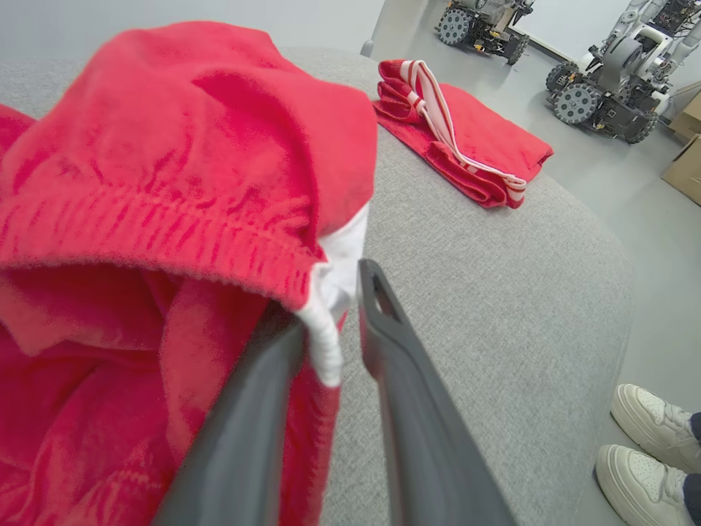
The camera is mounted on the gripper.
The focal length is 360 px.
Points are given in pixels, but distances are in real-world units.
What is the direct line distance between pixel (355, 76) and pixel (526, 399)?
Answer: about 15.0 inches
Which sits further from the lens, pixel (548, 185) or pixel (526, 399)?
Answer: pixel (548, 185)
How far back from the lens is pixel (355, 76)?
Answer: about 16.7 inches
